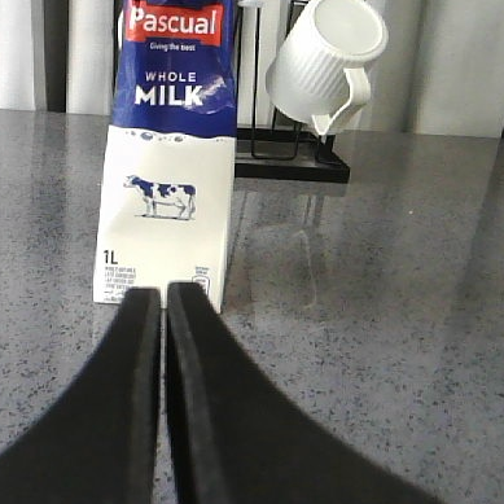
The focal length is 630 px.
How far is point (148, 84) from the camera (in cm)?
31.1
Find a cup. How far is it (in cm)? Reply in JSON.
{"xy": [318, 79], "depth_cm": 54.4}
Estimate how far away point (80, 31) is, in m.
0.73
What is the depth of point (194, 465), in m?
0.07
